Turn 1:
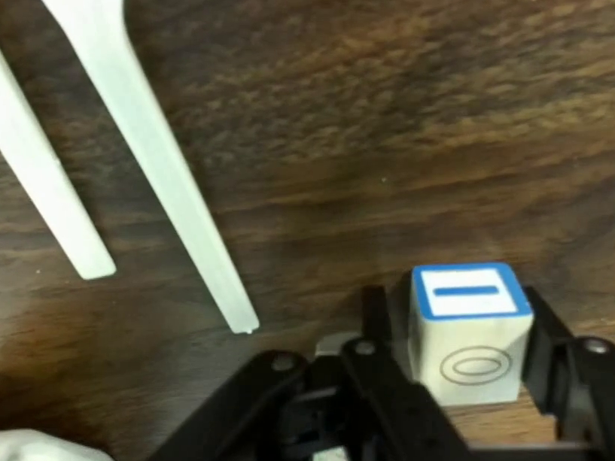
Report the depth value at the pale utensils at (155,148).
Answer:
roughly 14.2 centimeters
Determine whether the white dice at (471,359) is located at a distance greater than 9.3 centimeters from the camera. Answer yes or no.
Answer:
yes
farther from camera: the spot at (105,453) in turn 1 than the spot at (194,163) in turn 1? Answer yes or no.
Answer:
yes
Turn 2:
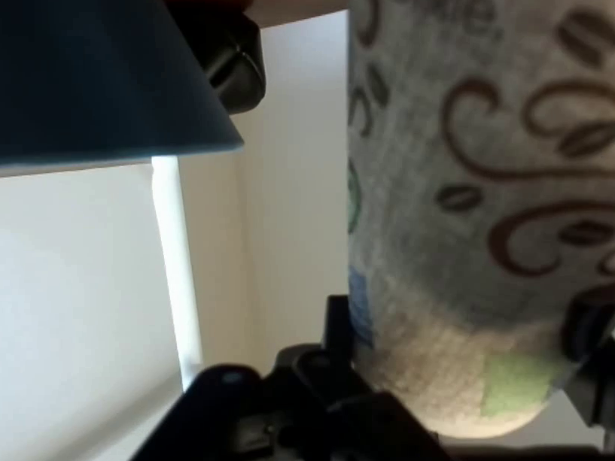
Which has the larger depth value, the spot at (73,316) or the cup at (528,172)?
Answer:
the spot at (73,316)
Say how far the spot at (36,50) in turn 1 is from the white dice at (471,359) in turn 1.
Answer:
roughly 13.3 centimeters
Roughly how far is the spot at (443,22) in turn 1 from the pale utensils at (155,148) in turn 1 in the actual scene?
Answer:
roughly 7.7 centimeters
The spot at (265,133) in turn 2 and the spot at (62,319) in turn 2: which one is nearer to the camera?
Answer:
the spot at (62,319) in turn 2
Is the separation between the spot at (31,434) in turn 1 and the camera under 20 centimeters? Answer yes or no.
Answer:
yes
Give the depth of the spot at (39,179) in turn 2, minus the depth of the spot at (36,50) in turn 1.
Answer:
99.6 centimeters
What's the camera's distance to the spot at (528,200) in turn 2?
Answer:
roughly 7.9 centimeters
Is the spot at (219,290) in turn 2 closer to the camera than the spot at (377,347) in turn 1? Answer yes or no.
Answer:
no
